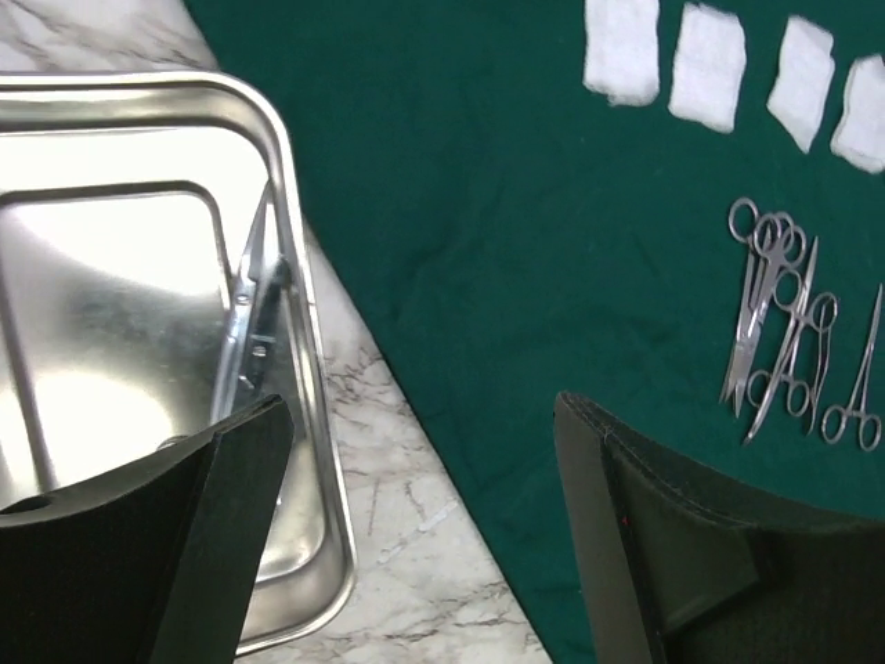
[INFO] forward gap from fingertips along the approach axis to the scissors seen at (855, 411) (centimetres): 13
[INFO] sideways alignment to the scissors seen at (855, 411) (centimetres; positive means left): -32
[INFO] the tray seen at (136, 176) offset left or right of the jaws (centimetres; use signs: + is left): 13
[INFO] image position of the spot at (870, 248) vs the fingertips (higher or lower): higher
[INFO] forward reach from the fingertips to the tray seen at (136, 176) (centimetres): 13
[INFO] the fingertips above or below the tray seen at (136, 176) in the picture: below
